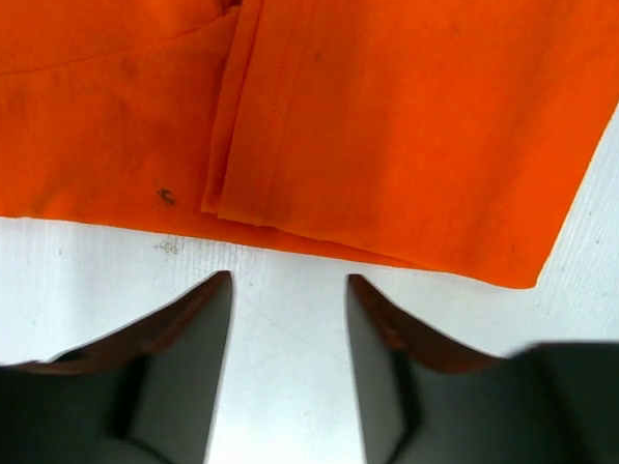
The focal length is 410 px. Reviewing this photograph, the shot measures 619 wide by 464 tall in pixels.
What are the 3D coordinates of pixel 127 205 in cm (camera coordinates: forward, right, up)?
(19.4, -8.8, 1.3)

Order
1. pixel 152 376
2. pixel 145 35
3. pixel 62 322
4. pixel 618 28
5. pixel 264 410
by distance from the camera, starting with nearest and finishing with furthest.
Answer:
pixel 152 376 < pixel 145 35 < pixel 618 28 < pixel 62 322 < pixel 264 410

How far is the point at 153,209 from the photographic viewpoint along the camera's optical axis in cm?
19.7

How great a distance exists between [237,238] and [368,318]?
0.370 ft

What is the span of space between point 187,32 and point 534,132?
0.553 feet

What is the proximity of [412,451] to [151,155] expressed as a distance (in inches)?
6.34

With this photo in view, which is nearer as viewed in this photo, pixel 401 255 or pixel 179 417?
pixel 179 417

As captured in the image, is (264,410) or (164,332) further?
(264,410)

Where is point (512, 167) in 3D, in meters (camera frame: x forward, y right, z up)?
(0.206, 0.103, 0.033)

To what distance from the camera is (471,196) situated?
206mm

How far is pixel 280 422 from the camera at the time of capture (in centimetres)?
26.0

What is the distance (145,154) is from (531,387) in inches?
7.08

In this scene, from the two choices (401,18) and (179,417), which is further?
(401,18)

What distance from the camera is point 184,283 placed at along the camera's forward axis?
0.718 feet

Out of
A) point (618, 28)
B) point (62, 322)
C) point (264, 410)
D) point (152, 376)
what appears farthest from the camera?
point (264, 410)

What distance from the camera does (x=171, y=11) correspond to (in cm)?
15.8

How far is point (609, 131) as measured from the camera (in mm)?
220

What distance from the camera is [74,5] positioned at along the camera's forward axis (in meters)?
0.157

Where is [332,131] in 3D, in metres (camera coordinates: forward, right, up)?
(0.183, 0.010, 0.046)

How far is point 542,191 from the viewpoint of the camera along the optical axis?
21.4 cm

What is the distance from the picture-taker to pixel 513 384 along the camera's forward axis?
42 millimetres

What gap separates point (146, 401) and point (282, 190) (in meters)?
0.132

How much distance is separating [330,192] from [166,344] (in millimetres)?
125
